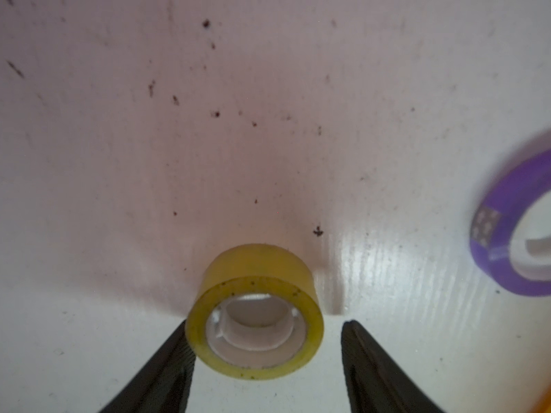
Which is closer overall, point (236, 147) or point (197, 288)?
point (236, 147)

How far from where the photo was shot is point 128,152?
7.5 cm

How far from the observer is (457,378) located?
12.3 cm

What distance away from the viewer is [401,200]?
8.5 centimetres

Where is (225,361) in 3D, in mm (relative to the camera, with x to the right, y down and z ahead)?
(-19, 55, 88)

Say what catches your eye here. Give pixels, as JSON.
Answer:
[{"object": "yellowish transparent tape roll", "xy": [255, 310]}]

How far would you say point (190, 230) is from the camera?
0.282 feet

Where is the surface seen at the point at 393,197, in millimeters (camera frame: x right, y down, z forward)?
(42, -3, 85)

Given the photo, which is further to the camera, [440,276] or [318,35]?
[440,276]

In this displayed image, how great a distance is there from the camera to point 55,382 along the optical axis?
0.11 m

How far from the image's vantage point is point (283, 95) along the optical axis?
7.1 centimetres

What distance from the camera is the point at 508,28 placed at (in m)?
0.07

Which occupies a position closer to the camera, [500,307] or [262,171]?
[262,171]

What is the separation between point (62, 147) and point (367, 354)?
0.385ft

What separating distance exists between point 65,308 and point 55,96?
8.2cm

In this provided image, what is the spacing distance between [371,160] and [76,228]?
0.359ft

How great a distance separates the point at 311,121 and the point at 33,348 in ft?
0.51

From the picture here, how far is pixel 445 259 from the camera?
9.6 cm
